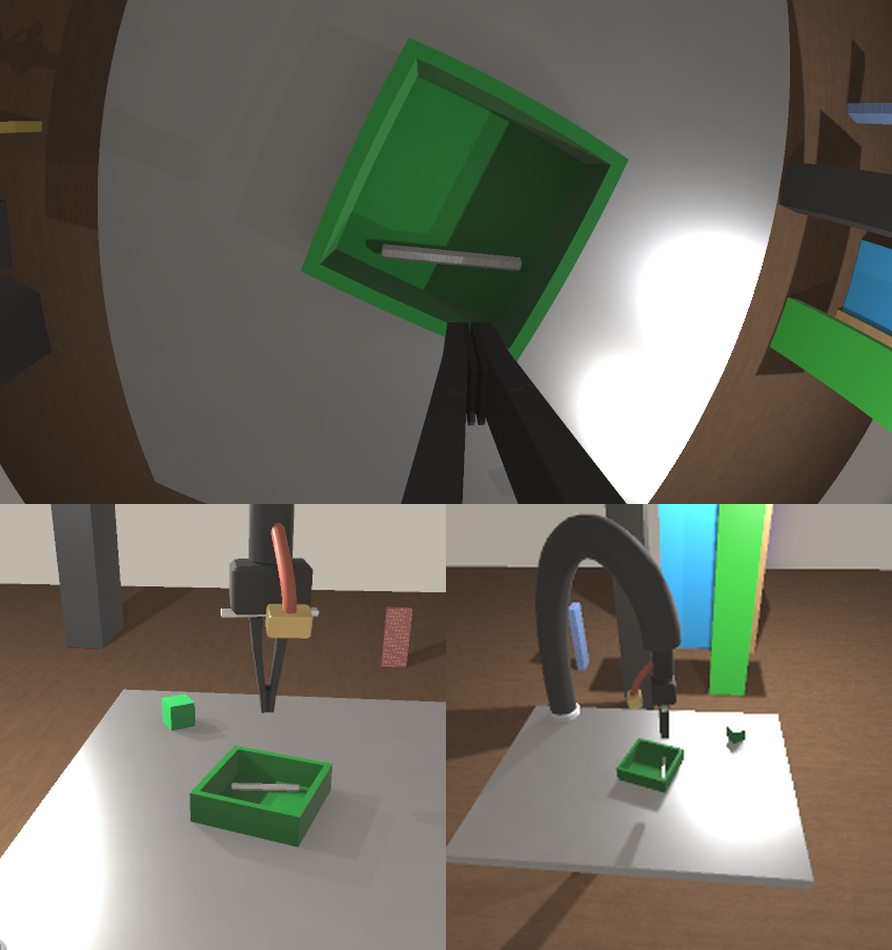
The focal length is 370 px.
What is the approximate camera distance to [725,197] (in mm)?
215

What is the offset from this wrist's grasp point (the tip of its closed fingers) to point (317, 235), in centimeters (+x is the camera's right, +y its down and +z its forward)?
(-7.0, -3.9, 5.9)

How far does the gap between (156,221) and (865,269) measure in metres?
2.523

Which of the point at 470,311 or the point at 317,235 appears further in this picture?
the point at 470,311

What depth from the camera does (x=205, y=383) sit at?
23.4 cm

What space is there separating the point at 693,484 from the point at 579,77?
6.871 feet

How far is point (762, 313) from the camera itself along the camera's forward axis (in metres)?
1.111

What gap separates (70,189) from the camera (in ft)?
2.881

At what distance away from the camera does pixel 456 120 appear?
7.72 inches

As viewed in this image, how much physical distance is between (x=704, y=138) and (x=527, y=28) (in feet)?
0.470

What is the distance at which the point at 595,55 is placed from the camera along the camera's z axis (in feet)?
0.628

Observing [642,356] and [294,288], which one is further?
[642,356]

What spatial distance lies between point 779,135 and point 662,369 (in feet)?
0.708

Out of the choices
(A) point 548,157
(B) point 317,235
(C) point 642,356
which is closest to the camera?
(B) point 317,235

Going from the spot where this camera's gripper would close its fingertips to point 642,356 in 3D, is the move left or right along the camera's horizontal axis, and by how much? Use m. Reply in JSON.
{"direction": "right", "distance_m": 0.139}

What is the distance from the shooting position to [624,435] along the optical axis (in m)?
0.261

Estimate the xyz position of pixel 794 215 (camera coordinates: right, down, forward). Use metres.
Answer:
(1.399, -0.146, 1.019)

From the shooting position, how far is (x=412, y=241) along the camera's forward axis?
211 mm

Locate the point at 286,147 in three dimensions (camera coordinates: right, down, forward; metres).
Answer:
(-0.093, -0.061, 0.198)

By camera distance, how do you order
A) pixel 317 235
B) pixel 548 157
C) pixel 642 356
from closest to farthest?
pixel 317 235, pixel 548 157, pixel 642 356

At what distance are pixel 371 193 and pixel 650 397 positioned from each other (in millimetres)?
260

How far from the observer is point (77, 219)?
0.907 metres

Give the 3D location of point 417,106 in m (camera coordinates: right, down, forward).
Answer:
(-0.015, -0.081, 0.193)

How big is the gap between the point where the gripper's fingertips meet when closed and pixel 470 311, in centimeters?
10.7

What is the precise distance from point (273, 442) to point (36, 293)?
188.1cm
